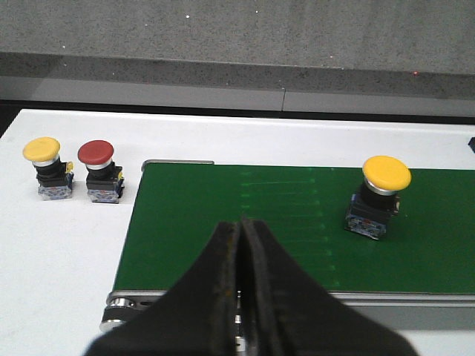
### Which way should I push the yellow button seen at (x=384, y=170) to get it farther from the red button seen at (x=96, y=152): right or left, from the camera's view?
Right

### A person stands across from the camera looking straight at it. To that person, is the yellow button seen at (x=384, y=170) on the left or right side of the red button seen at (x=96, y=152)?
Left

